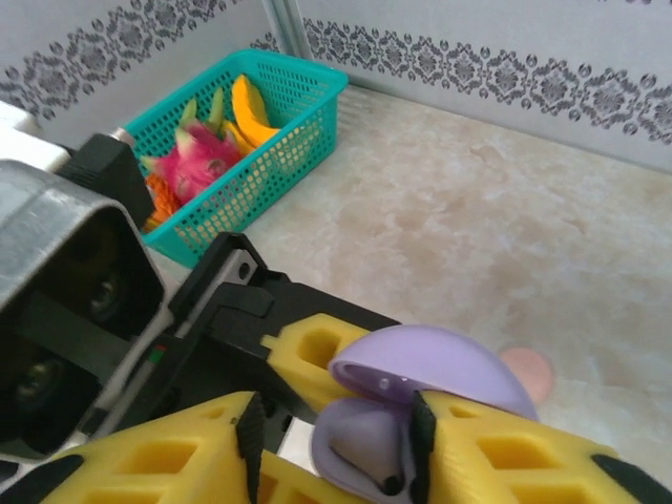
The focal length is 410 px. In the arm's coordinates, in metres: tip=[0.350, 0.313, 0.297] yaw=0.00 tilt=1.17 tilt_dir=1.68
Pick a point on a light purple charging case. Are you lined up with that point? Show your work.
Light purple charging case: at (441, 362)
Going straight down, the gripper lands at: (339, 413)
Offset right in the image ≈ 0.024 m
Offset up in the image ≈ 0.005 m
Image right, in the arm's axes = (cos(yaw), sin(yaw)) = (cos(0.00), sin(0.00)) = (1.000, 0.000)
Image up, in the arm's axes = (-sin(yaw), cos(yaw)) = (0.000, 1.000)
Move = offset right × image right + offset up × image up = 0.024 × (1.000, 0.000) + 0.005 × (0.000, 1.000) = (0.024, 0.005) m
Goal = tip + move = (0.350, 0.313) + (0.024, 0.005) = (0.374, 0.318) m
Distance to move = √(0.024² + 0.005²) = 0.025 m
Lined up (within 0.02 m)? 0.025 ≥ 0.02, so no
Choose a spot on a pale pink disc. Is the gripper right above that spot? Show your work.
Pale pink disc: at (525, 370)
Going straight down, the gripper lands at: (339, 413)
Offset right in the image ≈ 0.095 m
Offset up in the image ≈ 0.117 m
Image right, in the arm's axes = (cos(yaw), sin(yaw)) = (cos(0.00), sin(0.00)) = (1.000, 0.000)
Image up, in the arm's axes = (-sin(yaw), cos(yaw)) = (0.000, 1.000)
Move = offset right × image right + offset up × image up = 0.095 × (1.000, 0.000) + 0.117 × (0.000, 1.000) = (0.095, 0.117) m
Goal = tip + move = (0.350, 0.313) + (0.095, 0.117) = (0.445, 0.430) m
Distance to move = √(0.095² + 0.117²) = 0.151 m
Lined up (within 0.02 m)? 0.151 ≥ 0.02, so no
